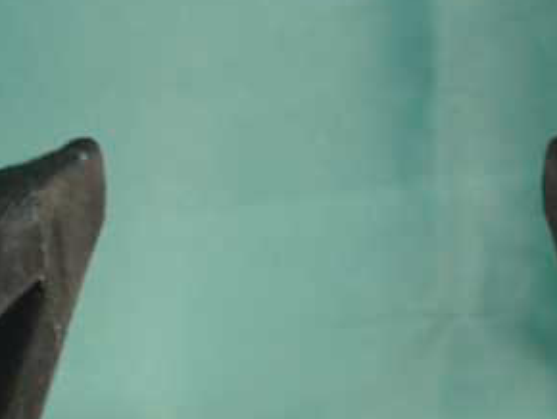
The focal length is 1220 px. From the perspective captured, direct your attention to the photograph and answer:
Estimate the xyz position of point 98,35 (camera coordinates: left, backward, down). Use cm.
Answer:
(5.7, -38.4, -5.5)

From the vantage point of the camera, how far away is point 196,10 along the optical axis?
38.2 centimetres

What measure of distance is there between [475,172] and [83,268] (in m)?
0.277

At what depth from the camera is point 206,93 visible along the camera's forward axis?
1.303ft

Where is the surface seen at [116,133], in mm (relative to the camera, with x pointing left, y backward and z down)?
(53, -402, -25)

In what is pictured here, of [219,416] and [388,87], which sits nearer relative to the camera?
[388,87]

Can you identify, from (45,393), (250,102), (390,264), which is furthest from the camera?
(390,264)

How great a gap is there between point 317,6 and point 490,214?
0.335ft

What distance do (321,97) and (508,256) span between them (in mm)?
96

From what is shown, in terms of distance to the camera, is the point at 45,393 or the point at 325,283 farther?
the point at 325,283

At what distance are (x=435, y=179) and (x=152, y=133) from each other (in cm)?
9.8

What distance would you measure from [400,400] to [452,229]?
77mm

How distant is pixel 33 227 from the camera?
140 mm

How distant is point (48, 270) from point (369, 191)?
0.924ft

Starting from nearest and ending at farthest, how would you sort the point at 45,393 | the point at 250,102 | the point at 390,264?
the point at 45,393 < the point at 250,102 < the point at 390,264

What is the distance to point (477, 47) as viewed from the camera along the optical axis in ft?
1.304

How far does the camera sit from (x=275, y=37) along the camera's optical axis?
389 mm

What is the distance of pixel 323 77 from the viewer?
15.66 inches

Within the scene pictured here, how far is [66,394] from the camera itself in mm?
456

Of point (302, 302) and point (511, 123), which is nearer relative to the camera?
point (511, 123)

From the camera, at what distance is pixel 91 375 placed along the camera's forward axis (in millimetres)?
453

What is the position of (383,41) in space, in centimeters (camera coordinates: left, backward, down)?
(-3.4, -39.3, -5.4)

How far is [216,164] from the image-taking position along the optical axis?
0.411 m
